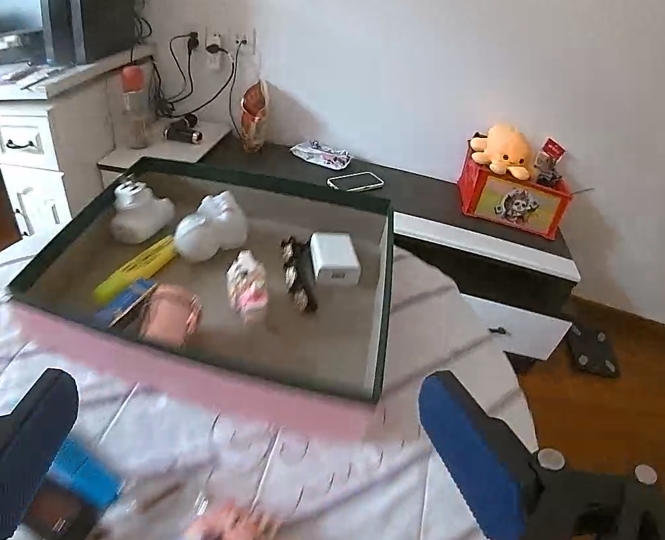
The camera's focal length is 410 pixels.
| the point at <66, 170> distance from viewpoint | 92.4cm |
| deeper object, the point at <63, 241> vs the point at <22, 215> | the point at <22, 215> |
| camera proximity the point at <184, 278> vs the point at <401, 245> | the point at <184, 278> |
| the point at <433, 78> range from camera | 113.4cm |
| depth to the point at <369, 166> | 129.7cm |
